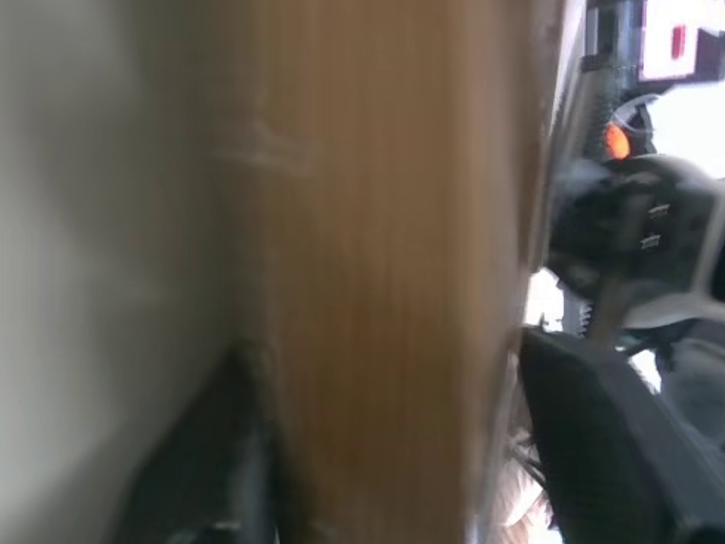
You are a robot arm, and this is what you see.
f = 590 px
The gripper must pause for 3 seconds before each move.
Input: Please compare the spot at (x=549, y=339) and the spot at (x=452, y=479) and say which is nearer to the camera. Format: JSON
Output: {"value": "spot at (x=452, y=479)"}
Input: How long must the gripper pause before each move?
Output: It must pause for 3 seconds.
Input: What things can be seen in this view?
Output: There is a blurry wooden-looking panel, a pale surface to its left, dark gripper-like parts at the bottom, and a cluttered area of dark equipment on the right.
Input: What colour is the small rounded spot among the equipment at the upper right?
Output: It is orange.
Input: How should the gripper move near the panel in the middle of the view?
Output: Slowly, without bumping or scraping it.
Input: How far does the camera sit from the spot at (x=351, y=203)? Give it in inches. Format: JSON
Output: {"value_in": 2.4}
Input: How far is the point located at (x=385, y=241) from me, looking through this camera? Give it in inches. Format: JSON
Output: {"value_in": 2.4}
